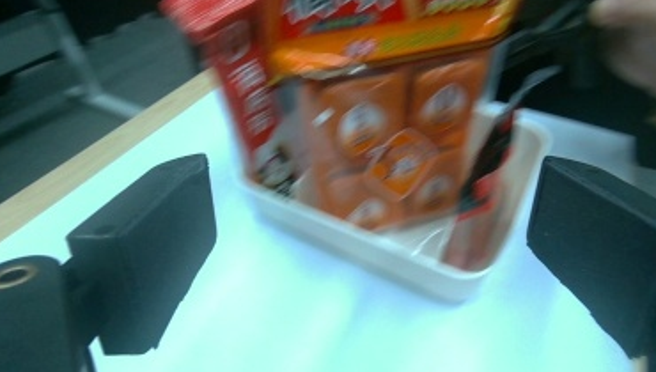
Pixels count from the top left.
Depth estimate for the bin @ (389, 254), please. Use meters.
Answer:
The camera is 0.282 m from the bin @ (389, 254).
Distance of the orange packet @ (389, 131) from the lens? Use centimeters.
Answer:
Somewhere near 28.1 cm.
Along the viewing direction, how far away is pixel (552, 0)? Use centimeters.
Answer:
Estimated at 32.7 cm.
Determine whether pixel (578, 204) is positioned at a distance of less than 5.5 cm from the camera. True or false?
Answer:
false
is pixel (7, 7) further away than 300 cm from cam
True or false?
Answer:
false
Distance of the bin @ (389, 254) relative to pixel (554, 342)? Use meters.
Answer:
They're about 0.137 m apart.
